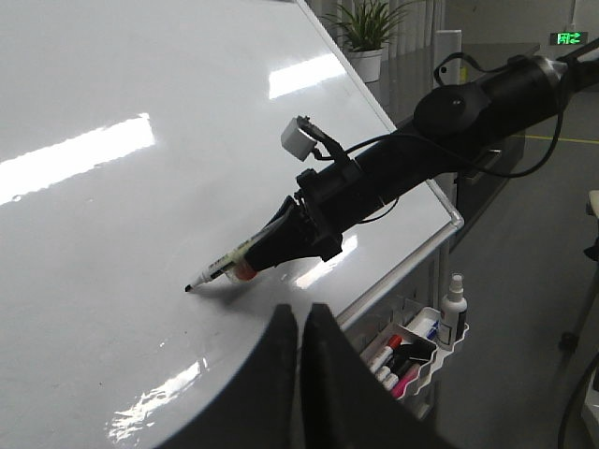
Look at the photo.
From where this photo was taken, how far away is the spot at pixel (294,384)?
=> That's 85 mm.
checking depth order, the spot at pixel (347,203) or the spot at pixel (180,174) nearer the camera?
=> That would be the spot at pixel (347,203).
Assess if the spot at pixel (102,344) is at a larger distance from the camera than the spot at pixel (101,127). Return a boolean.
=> false
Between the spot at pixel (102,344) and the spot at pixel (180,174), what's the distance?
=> approx 199 mm
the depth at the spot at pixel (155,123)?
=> Approximately 535 mm.
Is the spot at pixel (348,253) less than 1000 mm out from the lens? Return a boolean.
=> true
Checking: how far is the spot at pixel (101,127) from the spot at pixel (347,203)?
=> It comes to 277 mm.
